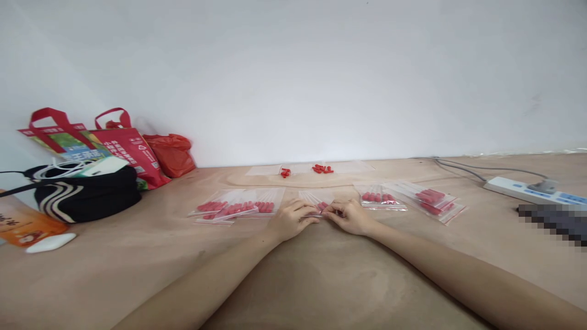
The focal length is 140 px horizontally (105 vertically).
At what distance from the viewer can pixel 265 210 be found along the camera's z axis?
365 mm

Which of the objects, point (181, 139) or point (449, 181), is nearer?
point (449, 181)

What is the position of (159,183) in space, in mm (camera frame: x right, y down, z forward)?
(-530, 93, 544)

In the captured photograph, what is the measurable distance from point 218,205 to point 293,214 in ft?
0.75

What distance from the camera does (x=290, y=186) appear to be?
47.9cm

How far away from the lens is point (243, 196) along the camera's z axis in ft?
1.41

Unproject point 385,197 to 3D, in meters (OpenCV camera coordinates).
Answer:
(0.227, 0.115, 0.386)

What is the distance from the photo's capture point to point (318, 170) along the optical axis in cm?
56.8

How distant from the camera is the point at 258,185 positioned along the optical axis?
499mm

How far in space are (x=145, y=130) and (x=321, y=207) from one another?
2.759ft

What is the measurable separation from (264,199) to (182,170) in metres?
0.49

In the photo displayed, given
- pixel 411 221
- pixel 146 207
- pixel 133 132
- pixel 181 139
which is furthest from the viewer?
pixel 181 139

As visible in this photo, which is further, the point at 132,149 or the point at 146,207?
the point at 132,149

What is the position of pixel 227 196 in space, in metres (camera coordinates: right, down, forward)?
(-0.218, 0.127, 0.434)

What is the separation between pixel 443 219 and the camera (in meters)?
0.31

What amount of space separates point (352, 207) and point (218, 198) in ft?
1.24

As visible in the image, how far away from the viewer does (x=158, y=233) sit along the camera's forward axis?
0.33 metres

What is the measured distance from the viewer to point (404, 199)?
0.37 m

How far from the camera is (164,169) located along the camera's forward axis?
1.900 feet

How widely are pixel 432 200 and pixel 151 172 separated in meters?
0.87

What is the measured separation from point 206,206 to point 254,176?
0.22 m

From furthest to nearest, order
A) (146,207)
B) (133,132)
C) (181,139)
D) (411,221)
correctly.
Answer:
(181,139) → (133,132) → (146,207) → (411,221)

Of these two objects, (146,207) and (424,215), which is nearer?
(424,215)
